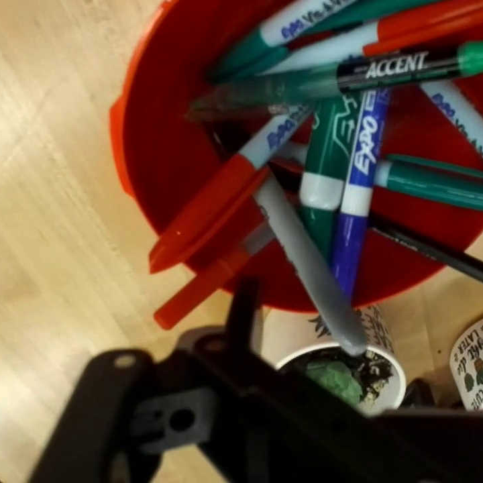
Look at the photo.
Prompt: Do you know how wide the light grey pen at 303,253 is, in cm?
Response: 1.2 centimetres

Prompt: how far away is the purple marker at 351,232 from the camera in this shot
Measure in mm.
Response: 194 millimetres

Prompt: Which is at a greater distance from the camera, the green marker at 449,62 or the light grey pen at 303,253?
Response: the light grey pen

